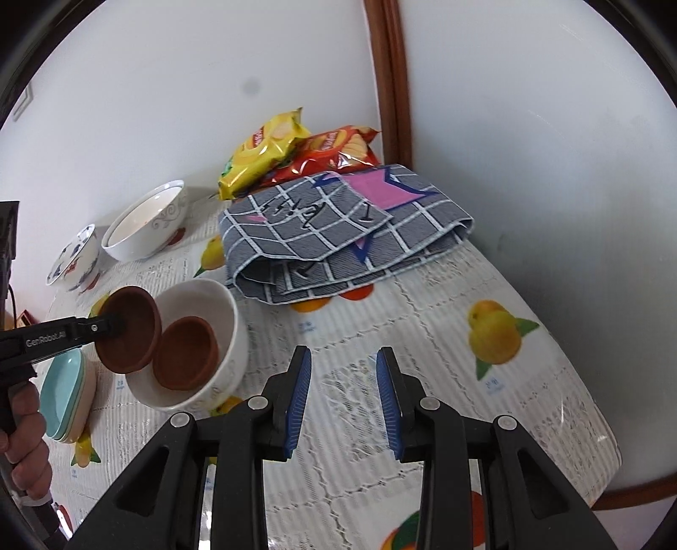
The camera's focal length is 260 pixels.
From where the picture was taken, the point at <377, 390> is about 18.7 centimetres away.
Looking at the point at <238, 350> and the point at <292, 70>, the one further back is the point at <292, 70>.
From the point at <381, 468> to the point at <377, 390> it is 6.1 centimetres.
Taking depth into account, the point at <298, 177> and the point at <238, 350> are 31.0 centimetres apart.
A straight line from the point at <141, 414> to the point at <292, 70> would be 59.7 centimetres long.
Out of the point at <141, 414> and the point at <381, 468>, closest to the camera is the point at <381, 468>.
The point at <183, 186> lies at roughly 35.8 centimetres from the camera.
